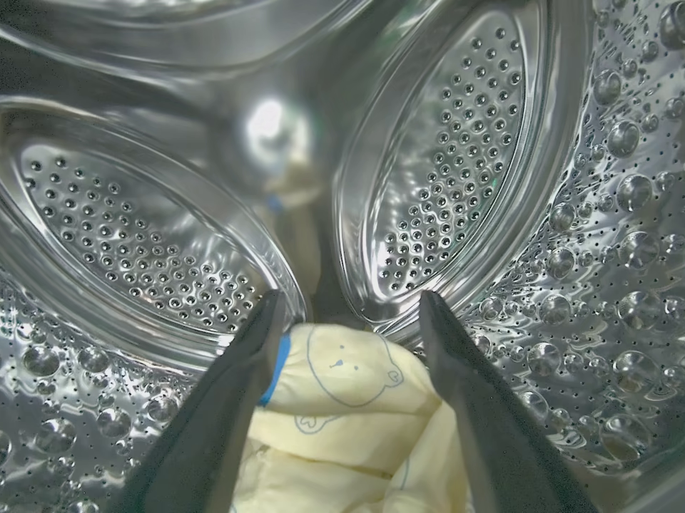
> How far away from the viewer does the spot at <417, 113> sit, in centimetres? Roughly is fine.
Approximately 29 cm
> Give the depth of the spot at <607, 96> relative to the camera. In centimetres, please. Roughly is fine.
Approximately 24 cm
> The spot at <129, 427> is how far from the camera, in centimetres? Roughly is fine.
Approximately 27 cm
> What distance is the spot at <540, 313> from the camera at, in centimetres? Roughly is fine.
Approximately 28 cm
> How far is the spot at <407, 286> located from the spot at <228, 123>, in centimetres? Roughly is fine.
Approximately 24 cm
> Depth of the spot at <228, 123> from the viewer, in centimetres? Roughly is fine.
Approximately 26 cm
